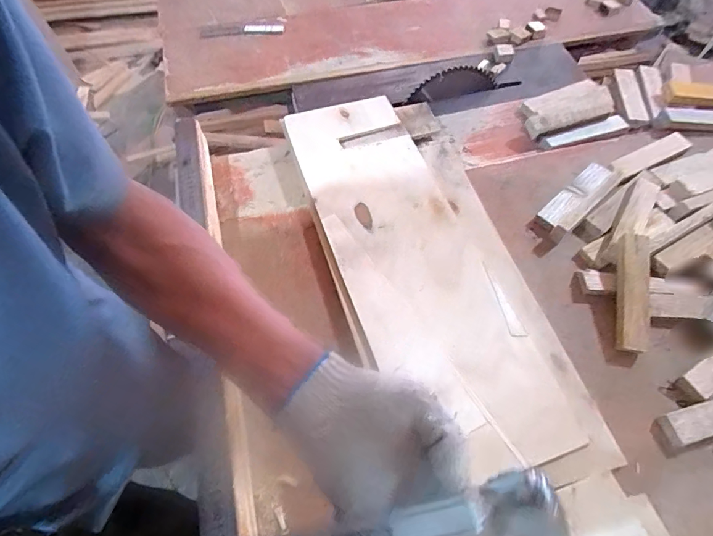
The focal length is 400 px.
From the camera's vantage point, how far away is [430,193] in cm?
62.9

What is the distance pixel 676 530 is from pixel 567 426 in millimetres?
141

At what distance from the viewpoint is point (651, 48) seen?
6.355 ft

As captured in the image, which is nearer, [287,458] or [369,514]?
[369,514]

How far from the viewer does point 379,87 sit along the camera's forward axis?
82.3 centimetres

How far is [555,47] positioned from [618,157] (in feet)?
1.10

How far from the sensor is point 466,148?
0.72m

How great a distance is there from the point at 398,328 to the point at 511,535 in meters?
0.30

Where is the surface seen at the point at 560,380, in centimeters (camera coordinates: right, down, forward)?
(24.9, 13.7, 48.9)

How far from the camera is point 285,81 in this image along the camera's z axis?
813mm

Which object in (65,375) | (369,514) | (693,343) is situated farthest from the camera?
(693,343)

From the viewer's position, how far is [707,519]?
43.0 centimetres

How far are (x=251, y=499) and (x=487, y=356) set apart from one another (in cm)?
31.8

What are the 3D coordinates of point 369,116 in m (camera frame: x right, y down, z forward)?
(0.024, -0.274, 0.725)

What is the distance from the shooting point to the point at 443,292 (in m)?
0.54

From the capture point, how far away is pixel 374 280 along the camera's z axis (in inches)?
21.71

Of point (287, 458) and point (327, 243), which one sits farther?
point (327, 243)

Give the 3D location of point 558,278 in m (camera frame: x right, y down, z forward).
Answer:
(0.289, 0.015, 0.574)

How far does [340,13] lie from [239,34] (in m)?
0.24

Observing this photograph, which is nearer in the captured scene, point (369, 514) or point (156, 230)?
point (369, 514)

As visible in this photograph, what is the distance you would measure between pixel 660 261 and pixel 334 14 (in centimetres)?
84.2

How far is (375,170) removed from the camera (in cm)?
66.0

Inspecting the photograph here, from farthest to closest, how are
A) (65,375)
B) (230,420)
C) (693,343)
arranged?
(693,343) > (230,420) > (65,375)
